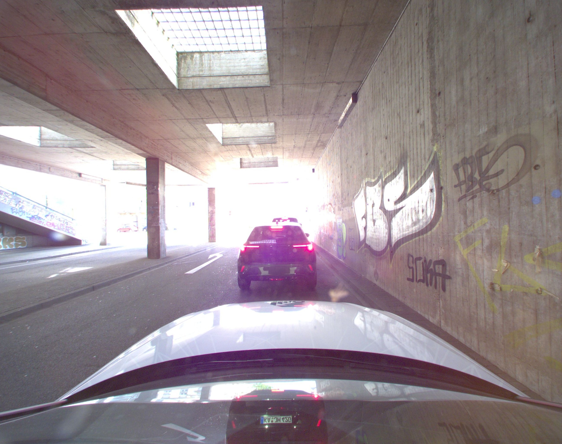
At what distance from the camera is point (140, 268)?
21.9 feet

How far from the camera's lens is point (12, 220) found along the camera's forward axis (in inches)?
483

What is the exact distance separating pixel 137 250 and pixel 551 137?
1597cm

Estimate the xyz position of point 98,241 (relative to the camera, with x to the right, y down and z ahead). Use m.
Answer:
(-15.81, 1.75, 17.81)

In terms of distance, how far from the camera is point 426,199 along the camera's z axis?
300cm

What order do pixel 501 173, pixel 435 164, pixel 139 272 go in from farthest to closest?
pixel 139 272
pixel 435 164
pixel 501 173

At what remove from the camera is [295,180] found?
1676 centimetres

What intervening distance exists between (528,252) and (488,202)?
22.0 inches

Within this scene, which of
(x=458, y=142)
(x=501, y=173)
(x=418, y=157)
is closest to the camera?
(x=501, y=173)

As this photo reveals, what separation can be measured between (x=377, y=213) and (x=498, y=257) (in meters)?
2.61

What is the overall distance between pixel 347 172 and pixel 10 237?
65.8 ft

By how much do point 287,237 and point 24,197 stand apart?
17.1 metres

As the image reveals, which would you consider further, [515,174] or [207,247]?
[207,247]

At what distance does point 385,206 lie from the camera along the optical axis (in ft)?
13.7

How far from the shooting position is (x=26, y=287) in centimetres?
480

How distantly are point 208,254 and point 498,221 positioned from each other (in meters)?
10.1

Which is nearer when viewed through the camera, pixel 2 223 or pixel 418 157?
pixel 418 157

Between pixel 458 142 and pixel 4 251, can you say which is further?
pixel 4 251

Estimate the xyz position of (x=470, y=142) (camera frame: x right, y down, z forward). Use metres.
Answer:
(2.02, -0.84, 2.29)

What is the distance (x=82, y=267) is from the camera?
758 cm

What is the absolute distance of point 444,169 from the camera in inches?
105

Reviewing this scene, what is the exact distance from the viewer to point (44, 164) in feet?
37.3

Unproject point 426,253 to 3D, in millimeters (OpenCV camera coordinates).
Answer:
(2043, 462, 3028)
